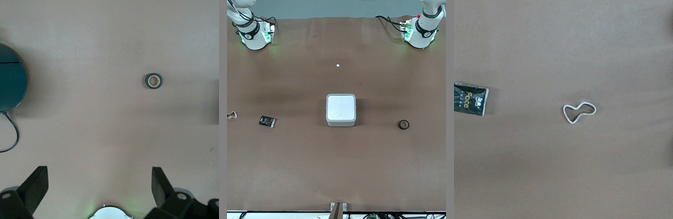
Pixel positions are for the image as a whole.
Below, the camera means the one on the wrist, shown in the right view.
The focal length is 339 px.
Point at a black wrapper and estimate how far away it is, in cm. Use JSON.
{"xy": [466, 99], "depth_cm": 65.1}
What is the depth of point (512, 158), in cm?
67.7
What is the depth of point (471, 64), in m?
0.652
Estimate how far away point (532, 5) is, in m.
0.635
